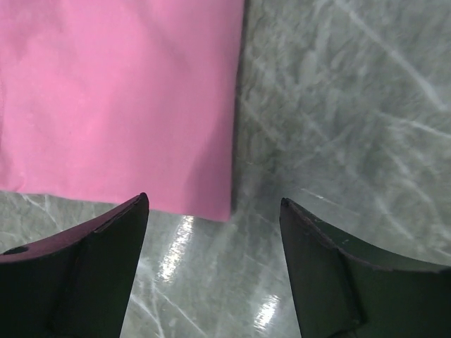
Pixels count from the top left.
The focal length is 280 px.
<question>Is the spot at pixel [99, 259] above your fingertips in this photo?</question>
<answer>No</answer>
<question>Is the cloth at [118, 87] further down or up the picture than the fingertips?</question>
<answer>Up</answer>
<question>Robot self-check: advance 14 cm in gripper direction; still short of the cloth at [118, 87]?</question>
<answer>No</answer>
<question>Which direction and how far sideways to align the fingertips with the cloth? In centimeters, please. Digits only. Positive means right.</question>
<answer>-8.4</answer>
